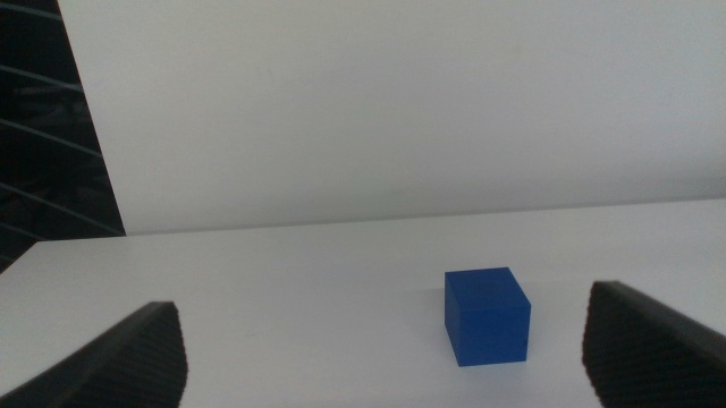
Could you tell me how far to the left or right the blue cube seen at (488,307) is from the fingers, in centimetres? 8.2 centimetres to the right
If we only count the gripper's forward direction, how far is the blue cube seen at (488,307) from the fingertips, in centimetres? approximately 20.1 centimetres
